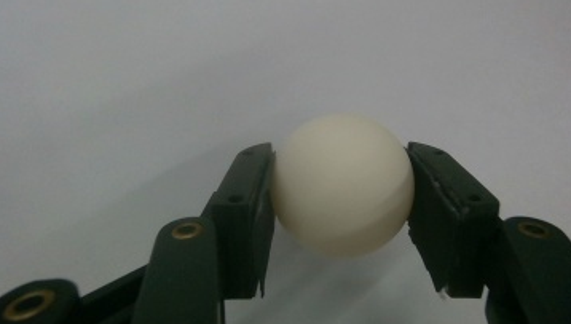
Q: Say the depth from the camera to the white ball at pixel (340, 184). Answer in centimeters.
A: ~7.1 cm
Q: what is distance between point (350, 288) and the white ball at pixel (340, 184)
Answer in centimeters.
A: ~6.6 cm
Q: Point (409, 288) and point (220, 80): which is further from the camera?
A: point (220, 80)
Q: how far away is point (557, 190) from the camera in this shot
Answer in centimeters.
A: ~15.0 cm
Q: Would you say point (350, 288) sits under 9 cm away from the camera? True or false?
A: false
